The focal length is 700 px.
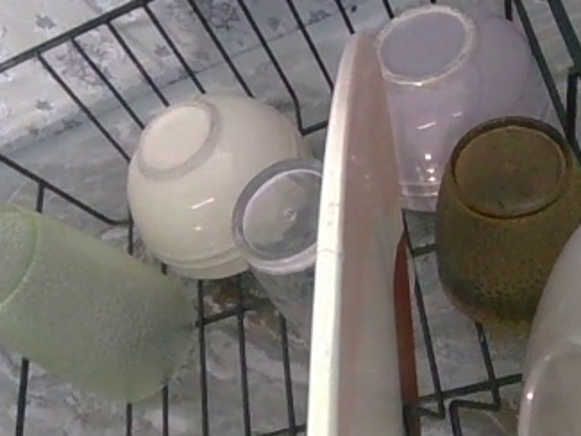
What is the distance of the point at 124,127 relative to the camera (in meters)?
0.561

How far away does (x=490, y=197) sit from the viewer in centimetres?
27.4

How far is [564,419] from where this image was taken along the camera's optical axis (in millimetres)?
221

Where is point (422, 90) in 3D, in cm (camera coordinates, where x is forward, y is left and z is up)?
(33.2, -6.2, 5.9)

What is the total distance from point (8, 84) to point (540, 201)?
456mm

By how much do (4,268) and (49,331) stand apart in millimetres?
35

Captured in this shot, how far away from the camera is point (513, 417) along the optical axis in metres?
0.324

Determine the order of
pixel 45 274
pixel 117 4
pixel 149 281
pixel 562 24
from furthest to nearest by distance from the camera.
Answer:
pixel 117 4, pixel 149 281, pixel 45 274, pixel 562 24

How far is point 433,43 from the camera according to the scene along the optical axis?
1.131 feet

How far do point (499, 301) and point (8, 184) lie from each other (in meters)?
0.448

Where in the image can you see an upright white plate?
(349, 365)

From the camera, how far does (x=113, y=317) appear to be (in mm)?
358

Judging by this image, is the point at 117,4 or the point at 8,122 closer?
the point at 117,4

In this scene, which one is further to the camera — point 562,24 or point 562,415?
point 562,24

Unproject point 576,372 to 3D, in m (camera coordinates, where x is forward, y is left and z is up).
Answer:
(0.209, -0.088, -0.047)

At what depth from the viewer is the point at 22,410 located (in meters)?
0.376

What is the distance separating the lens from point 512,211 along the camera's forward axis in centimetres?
26.9

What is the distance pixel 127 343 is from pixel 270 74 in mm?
241
